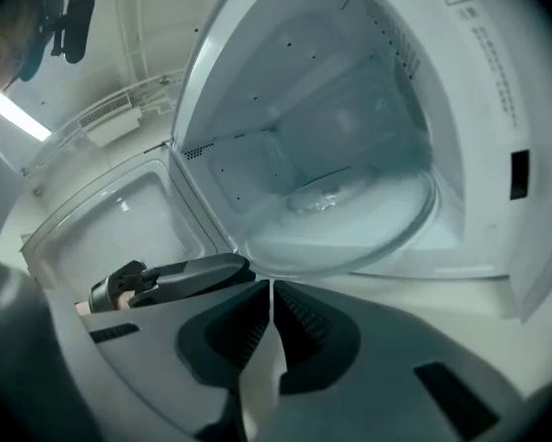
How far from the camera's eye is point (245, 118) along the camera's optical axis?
0.24 metres

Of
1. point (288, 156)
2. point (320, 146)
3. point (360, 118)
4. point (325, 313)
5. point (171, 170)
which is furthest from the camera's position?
point (288, 156)

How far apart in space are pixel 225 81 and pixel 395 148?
305mm

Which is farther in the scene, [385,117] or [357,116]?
[357,116]

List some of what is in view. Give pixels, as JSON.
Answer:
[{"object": "long strip light", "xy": [14, 116]}, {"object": "pale ceiling", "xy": [127, 77]}]

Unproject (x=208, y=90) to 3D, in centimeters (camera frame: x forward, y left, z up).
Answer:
(10.5, 6.5, 12.6)

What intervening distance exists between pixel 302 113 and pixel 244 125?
143 millimetres

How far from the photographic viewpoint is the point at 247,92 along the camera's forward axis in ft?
0.56

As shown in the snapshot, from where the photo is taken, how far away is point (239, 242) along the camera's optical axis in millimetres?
260

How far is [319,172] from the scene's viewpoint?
0.37 m

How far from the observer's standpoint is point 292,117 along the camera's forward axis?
0.31m

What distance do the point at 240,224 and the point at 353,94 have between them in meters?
0.34

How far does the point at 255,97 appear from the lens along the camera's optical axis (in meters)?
0.20

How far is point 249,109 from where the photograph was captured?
0.23m

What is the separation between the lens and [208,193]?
0.775 feet

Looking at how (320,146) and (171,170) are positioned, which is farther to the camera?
(320,146)

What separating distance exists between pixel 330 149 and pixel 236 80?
265 millimetres

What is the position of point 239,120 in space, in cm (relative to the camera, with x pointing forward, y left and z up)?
(23.6, 6.7, 18.5)
